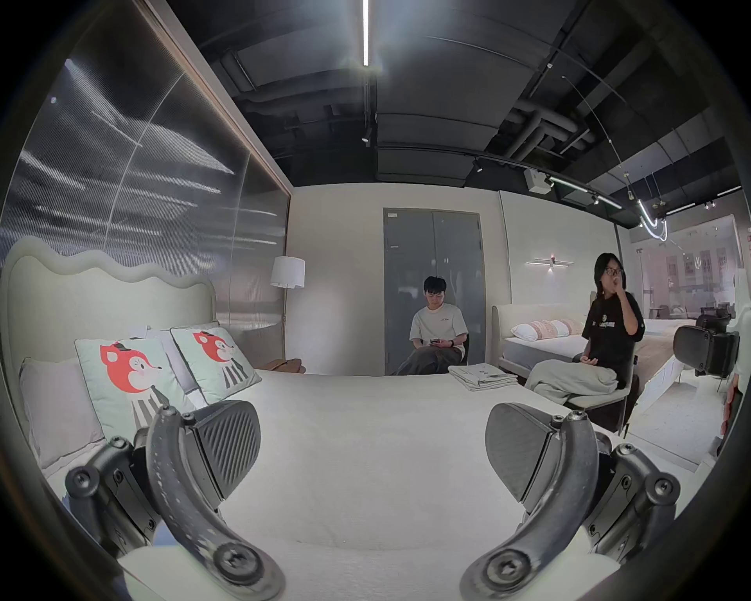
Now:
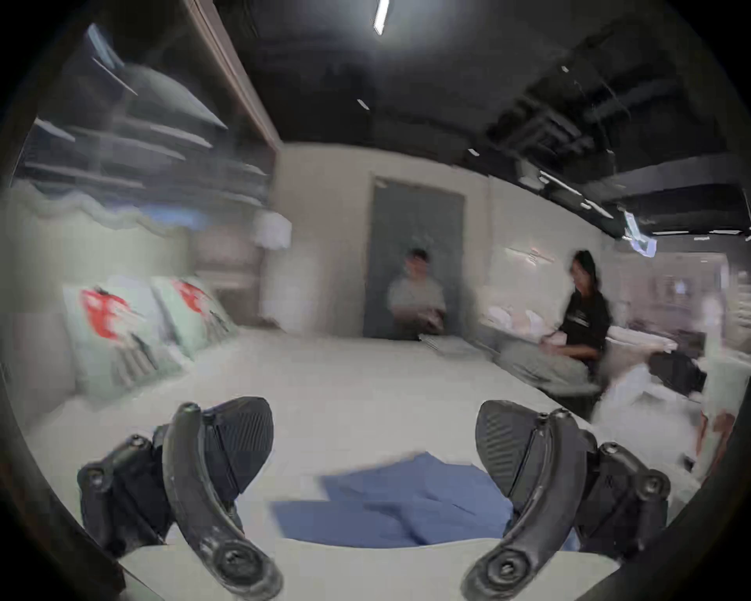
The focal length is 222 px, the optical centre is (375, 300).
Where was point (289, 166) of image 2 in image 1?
[302, 209]
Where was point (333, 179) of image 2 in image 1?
[345, 215]
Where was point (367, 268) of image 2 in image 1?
[389, 301]
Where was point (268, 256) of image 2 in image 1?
[289, 297]
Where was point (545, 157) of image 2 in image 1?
[549, 160]
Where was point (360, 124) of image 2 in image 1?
[367, 162]
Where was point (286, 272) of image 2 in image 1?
[308, 311]
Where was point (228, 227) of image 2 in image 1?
[246, 272]
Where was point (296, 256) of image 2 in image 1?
[316, 295]
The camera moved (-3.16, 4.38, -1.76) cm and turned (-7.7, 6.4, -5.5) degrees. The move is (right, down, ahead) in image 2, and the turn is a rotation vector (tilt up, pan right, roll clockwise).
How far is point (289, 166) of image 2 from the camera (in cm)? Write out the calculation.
In image 1: (302, 209)
Lens distortion: too large to triangulate
Depth by eye ≈ 266.8 cm
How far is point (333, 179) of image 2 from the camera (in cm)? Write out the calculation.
In image 1: (345, 215)
Lens distortion: too large to triangulate
Depth by eye ≈ 274.6 cm
